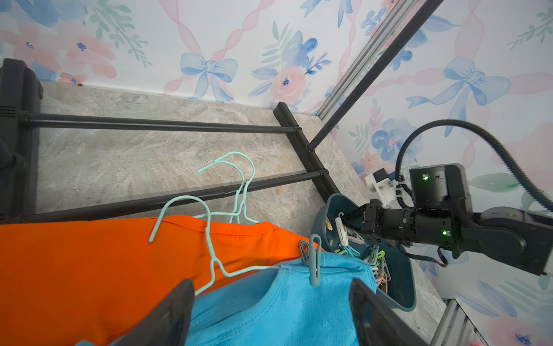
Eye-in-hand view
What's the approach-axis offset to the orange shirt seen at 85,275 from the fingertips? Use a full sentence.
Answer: The approach depth from the fingertips to the orange shirt is about 4.2cm.
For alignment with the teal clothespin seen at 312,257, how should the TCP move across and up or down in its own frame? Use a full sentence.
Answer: The in-plane displacement from the gripper axis to the teal clothespin seen at 312,257 amounts to 5.1cm to the right and 11.4cm down.
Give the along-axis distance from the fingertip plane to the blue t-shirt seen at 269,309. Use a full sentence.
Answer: Projected onto the approach axis, the distance from the fingertips to the blue t-shirt comes to 5.0cm.
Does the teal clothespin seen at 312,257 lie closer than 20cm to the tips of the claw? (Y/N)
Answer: Y
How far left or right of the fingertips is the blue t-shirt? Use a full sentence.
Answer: The TCP must translate sideways to align with the blue t-shirt, by 0.3cm to the left.
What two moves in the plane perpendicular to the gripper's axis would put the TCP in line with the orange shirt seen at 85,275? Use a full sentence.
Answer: Aligning the claw with the orange shirt seen at 85,275 in gripper coordinates takes 14.9cm to the left and 4.8cm down.
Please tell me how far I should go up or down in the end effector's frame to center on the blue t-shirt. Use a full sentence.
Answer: On the wrist cam picture, the blue t-shirt is away from where the fingers aim, vertically, by 10.3cm down.
